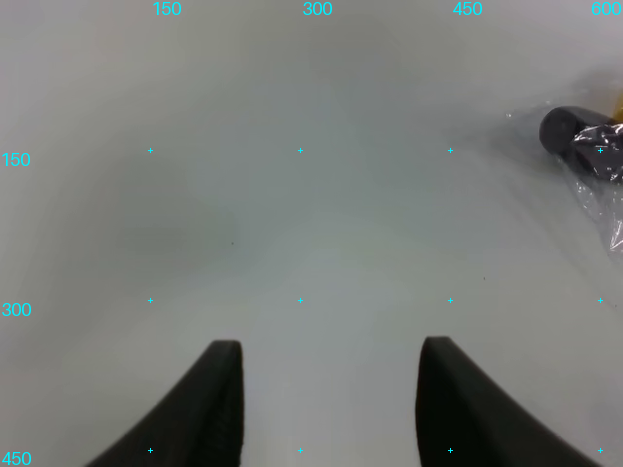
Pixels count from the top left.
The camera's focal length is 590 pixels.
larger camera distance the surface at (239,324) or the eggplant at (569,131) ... eggplant at (569,131)
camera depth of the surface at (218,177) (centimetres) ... 43.6
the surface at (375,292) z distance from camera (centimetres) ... 37.9
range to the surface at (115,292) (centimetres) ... 37.5
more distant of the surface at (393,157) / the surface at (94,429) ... surface at (393,157)
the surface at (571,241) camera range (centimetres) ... 40.8
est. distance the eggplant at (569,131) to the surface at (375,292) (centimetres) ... 20.6
